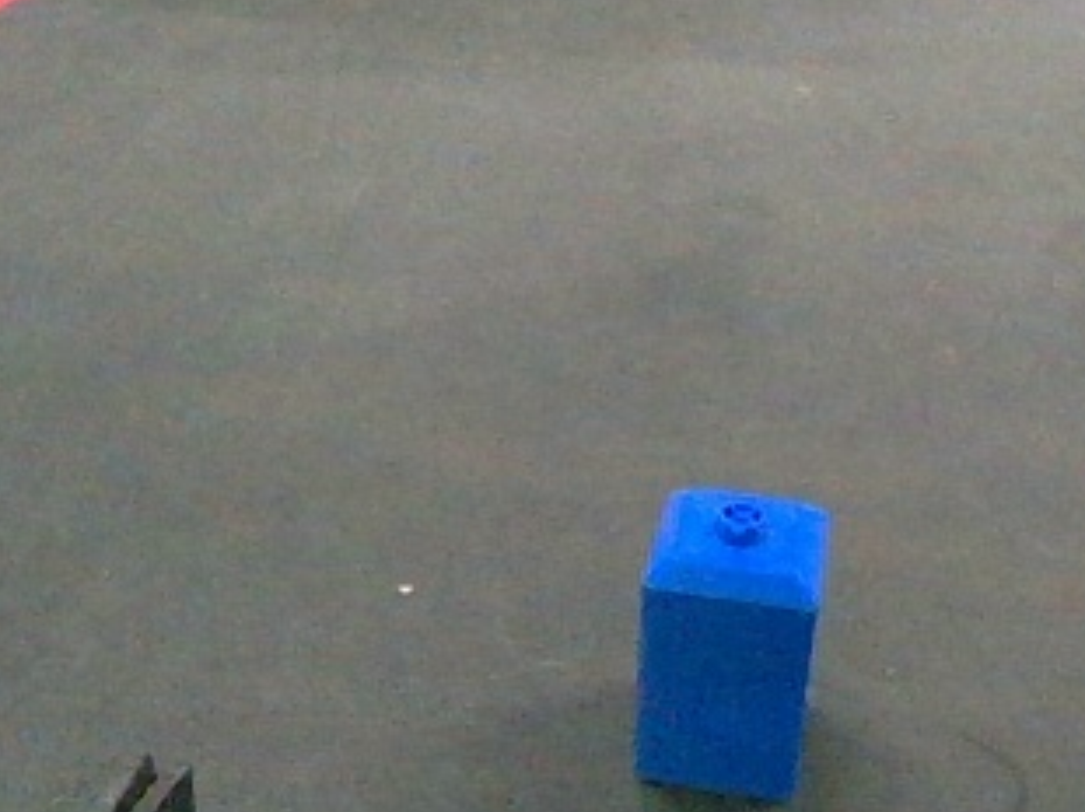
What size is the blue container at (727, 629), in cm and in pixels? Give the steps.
Physical size ≈ 8.2 cm
Edge pixels: (705, 787), (747, 496)
Apparent size = √((747 - 705)² + (787 - 496)²) = 294 px
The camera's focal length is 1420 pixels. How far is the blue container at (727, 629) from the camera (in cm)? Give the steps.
Depth = focal length · physical size / apparent size = 1420 · 8.2 / 294 = 39.6 cm
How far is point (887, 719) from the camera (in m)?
0.418
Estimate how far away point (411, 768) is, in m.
0.392
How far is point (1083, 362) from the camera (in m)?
0.633
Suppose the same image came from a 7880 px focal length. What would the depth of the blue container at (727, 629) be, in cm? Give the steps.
Depth = focal length · physical size / apparent size = 7880 · 8.2 / 294 = 219.8 cm
